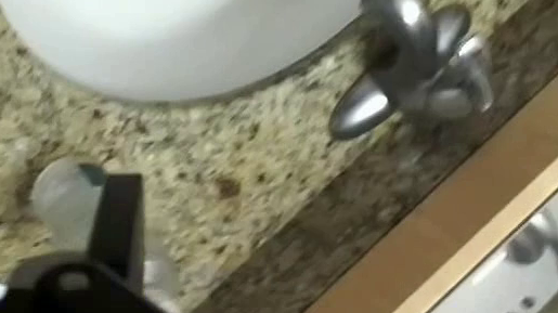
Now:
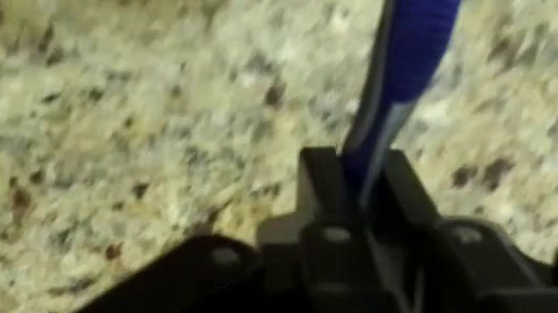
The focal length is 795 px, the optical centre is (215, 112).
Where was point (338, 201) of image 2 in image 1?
on the gripper
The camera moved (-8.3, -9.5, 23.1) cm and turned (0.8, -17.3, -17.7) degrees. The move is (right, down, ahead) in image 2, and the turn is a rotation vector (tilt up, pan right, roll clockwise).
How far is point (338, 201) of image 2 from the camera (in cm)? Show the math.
In image 1: it moves with the camera, so can't triangulate
Estimated depth ~ 14.2 cm
